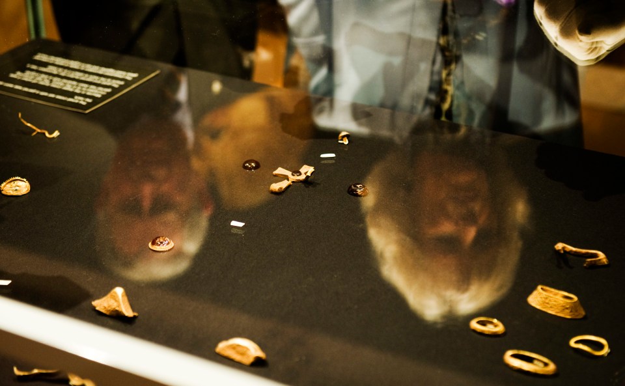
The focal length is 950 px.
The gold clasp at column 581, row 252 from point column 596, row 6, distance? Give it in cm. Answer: Estimated: 13.5 centimeters.
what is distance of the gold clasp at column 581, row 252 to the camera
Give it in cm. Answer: Depth: 42.5 centimeters.
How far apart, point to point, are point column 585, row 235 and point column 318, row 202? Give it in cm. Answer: 12.8 centimeters
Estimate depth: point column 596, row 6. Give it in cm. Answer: The depth is 48.0 centimeters.
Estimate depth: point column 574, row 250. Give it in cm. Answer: It's about 42.6 centimeters away.
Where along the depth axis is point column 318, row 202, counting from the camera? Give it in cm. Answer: 46.5 centimeters from the camera.
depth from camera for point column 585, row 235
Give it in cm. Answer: It's about 44.0 centimeters away.
